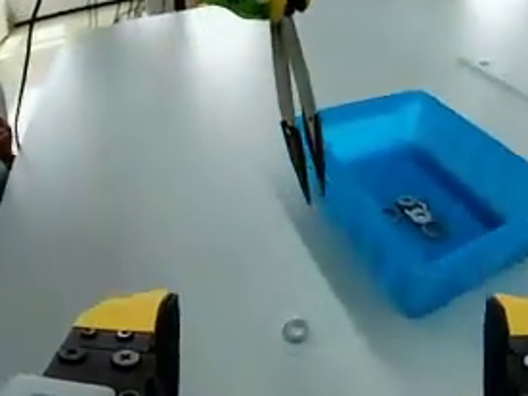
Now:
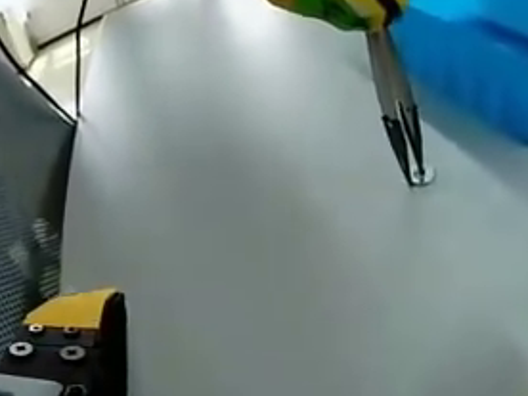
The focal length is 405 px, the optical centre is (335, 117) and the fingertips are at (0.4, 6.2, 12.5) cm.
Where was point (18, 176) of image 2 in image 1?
out of view
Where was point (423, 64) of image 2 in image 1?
[334, 205]
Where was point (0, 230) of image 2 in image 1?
out of view
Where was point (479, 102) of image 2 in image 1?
[375, 262]
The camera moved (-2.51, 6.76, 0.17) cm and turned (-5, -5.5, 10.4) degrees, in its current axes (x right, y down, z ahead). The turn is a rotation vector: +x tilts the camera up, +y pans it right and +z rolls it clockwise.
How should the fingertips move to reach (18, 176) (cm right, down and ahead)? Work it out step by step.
Match in image 1: out of view, so can't triangulate
Depth: about 23.2 cm
Right of the camera: about -23.7 cm
Down from the camera: about 4.4 cm
Offset = (right, down, depth) - fingertips = (-23.7, 4.4, 23.2) - (0.4, 6.2, 12.5) = (-24.1, -1.8, 10.7) cm
Between the fingers? no
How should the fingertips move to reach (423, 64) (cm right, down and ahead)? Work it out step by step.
Match in image 1: (334, 205)
Lens distortion: small
With the camera's turn undone = (334, 205) rotated by (5, 5.5, -10.4) degrees = (385, 164)
Parallax in y = 164 - 64 = 100 px
Pixels from centre = 164 - 117 = 47 px
Depth = (focal length * move down - pixels from centre * move ahead) / parallax = (405 * 6.76 - 47 * 0.17) / 100 = (2737.8 - 7.99) / 100 = 2729.81 / 100 = 27.3 cm
Right of the camera: about 6.1 cm
Down from the camera: about -3.7 cm
Offset = (right, down, depth) - fingertips = (6.1, -3.7, 27.3) - (0.4, 6.2, 12.5) = (5.7, -9.9, 14.8) cm
Between the fingers? no
